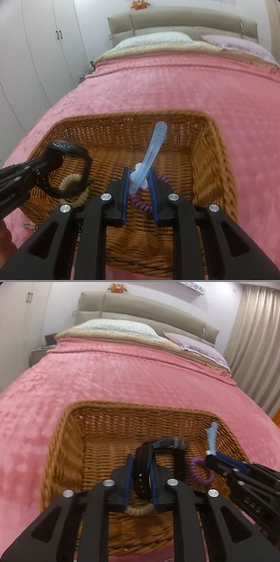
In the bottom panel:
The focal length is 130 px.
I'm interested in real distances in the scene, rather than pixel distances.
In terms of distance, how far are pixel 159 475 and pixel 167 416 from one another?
149mm

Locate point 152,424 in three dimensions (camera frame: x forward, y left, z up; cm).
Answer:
(22.1, -2.0, -0.4)

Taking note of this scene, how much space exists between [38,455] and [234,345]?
2595 mm

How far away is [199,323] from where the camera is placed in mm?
1281

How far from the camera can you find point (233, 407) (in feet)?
1.738

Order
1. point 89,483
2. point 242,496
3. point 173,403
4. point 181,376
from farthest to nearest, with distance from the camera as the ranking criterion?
point 181,376 → point 173,403 → point 89,483 → point 242,496

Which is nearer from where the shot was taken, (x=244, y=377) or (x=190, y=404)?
(x=190, y=404)

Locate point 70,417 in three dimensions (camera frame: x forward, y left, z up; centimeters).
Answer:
(16.5, 9.5, 0.6)

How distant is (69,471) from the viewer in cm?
13.1

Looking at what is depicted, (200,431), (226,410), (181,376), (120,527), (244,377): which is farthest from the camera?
(244,377)

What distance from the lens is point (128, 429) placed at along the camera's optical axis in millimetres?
215

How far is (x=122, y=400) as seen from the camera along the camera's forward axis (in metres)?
0.330

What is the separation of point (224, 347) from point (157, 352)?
5.824 ft

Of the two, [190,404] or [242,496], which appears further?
[190,404]

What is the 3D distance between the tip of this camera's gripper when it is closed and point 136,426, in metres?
0.091

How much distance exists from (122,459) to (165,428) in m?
0.092

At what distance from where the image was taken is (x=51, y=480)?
94mm

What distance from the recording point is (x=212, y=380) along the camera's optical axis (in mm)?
858

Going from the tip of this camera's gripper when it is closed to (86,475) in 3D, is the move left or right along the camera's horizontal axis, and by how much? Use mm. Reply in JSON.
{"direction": "left", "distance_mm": 74}

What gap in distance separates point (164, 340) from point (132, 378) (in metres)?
0.760

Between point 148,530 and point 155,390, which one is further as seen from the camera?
point 155,390

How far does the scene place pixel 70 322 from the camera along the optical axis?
115.8 cm

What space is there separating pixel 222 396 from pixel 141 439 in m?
0.608

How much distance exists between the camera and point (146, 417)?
21.4cm

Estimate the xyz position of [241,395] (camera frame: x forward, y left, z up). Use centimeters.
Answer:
(85.5, -85.2, 22.8)

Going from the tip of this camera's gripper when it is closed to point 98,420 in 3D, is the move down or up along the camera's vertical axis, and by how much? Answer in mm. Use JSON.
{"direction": "up", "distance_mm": 39}

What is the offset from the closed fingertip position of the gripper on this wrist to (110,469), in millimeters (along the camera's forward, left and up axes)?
(44, 43, -29)
